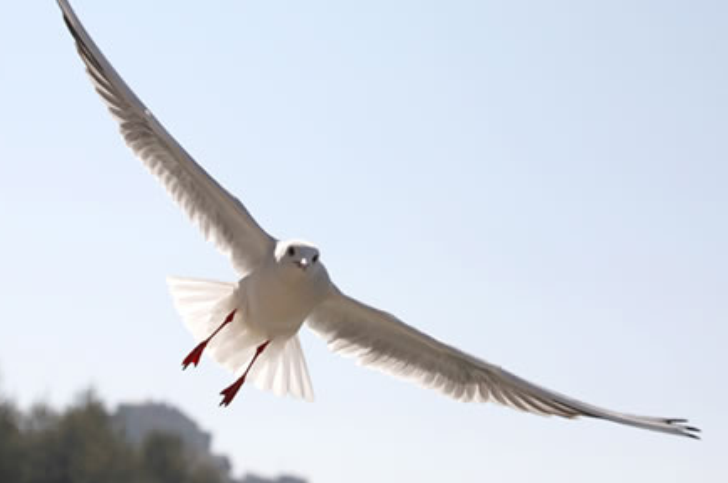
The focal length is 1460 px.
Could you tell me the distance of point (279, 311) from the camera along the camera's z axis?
9783 millimetres

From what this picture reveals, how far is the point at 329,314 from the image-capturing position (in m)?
10.6

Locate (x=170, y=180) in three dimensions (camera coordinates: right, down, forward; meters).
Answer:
(-1.40, -0.44, 10.59)

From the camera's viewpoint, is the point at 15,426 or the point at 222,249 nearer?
the point at 222,249

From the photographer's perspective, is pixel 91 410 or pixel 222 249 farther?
pixel 91 410

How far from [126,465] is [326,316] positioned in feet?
131

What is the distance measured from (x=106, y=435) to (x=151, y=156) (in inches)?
1574

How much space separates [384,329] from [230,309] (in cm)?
114

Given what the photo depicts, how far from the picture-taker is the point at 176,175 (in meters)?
10.6

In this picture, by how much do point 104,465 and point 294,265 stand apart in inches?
1546

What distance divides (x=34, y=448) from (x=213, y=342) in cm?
3739

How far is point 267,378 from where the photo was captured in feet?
34.3

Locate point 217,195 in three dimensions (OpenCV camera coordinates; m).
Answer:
(-1.03, -0.32, 10.25)

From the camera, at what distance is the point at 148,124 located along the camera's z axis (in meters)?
10.3

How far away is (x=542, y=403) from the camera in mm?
9980

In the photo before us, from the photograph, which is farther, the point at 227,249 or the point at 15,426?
the point at 15,426

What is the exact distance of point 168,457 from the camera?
5282cm

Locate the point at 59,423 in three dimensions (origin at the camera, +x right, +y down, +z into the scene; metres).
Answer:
(-9.99, 5.97, 48.04)

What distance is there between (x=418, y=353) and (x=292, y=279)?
1.48m

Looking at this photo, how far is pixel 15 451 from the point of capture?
42543mm

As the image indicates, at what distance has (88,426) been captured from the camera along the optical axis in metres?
48.1
